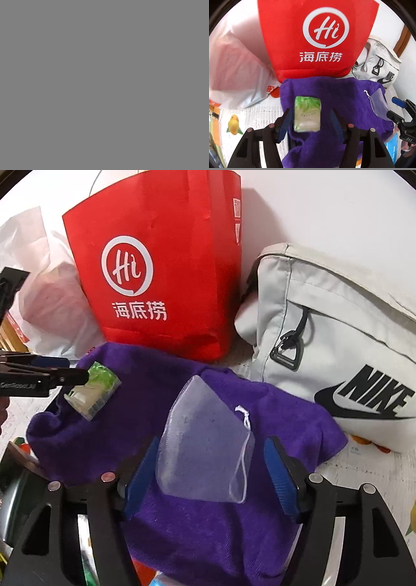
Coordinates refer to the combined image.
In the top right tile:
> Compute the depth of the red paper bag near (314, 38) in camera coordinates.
12.0 cm.
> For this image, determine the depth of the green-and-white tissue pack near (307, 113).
15.7 cm.
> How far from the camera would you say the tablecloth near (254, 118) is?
15.8 cm.
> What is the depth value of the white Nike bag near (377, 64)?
18.7 cm.
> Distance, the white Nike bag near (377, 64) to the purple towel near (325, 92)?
20.7 cm.
